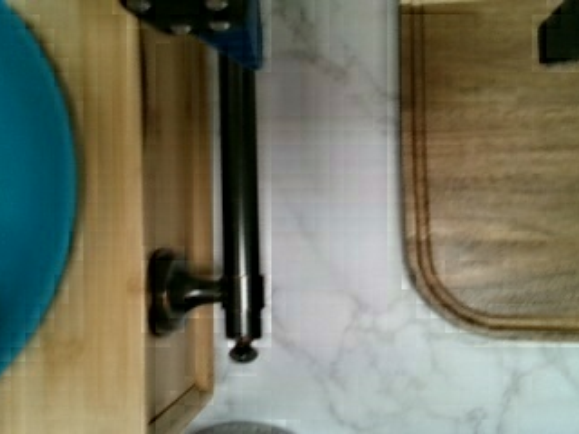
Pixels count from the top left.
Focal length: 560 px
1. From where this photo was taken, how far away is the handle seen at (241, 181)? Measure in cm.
30.8
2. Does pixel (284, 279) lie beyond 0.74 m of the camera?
No.
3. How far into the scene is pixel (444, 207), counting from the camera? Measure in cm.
36.6
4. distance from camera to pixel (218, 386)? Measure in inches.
15.8
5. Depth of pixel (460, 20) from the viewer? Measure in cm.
36.8
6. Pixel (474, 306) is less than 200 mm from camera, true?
No.
